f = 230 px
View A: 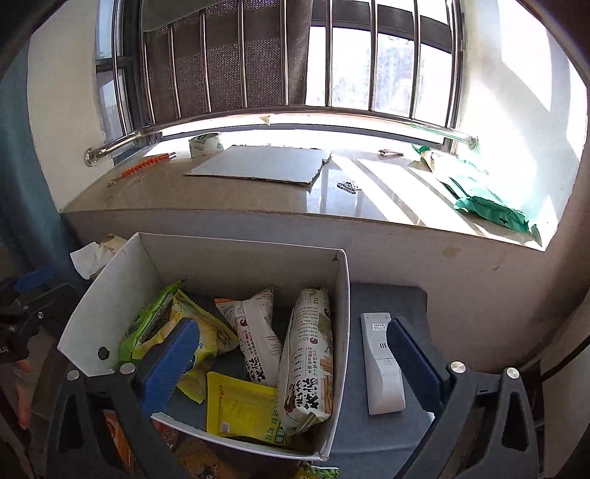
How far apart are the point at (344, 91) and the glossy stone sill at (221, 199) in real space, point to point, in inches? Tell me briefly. Close to 19.6 inches.
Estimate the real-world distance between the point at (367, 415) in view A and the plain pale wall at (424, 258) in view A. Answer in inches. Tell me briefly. About 9.5 inches apart.
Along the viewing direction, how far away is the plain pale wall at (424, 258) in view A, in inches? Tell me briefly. The depth is 12.2 inches.
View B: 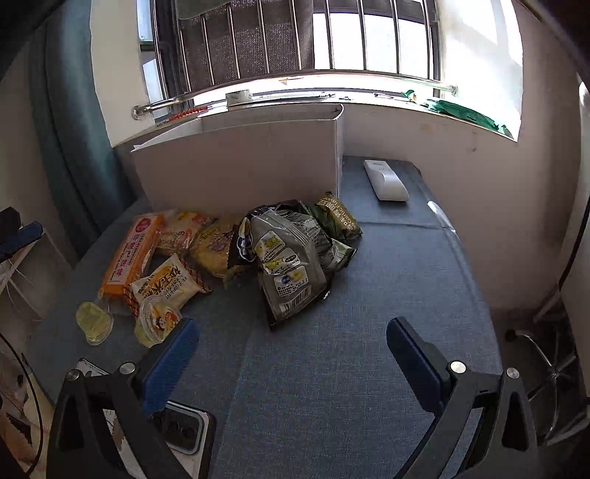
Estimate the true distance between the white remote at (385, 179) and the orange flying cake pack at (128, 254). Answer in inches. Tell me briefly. 13.8 inches
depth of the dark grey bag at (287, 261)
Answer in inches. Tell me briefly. Its depth is about 6.5 inches.
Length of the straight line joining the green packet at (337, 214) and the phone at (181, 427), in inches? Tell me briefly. Close to 8.7 inches.
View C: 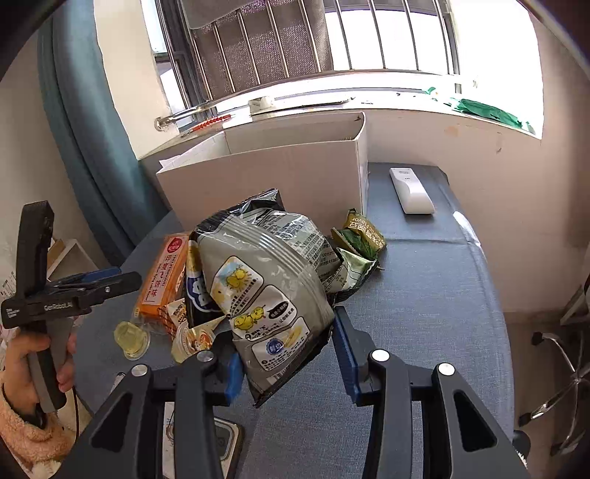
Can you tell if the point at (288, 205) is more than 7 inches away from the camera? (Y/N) Y
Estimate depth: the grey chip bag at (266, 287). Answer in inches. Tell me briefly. 3.3 inches.
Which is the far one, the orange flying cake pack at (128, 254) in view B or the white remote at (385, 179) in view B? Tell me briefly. Probably the white remote.
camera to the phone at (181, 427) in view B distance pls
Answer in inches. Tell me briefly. I'd say 4.1 inches.
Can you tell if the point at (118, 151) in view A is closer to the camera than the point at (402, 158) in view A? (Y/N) N
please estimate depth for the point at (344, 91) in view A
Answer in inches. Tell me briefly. Depth: 20.4 inches.
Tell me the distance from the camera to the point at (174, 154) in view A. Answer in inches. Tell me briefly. Around 22.8 inches.
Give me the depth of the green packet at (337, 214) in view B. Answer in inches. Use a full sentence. The camera is 8.3 inches from the green packet at (337, 214) in view B.
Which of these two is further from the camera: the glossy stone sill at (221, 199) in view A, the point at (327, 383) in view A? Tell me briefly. It's the glossy stone sill at (221, 199) in view A.
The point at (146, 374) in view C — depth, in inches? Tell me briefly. Looks like 2.4 inches.
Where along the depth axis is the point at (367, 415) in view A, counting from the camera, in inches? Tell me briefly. Estimated at 8.1 inches.
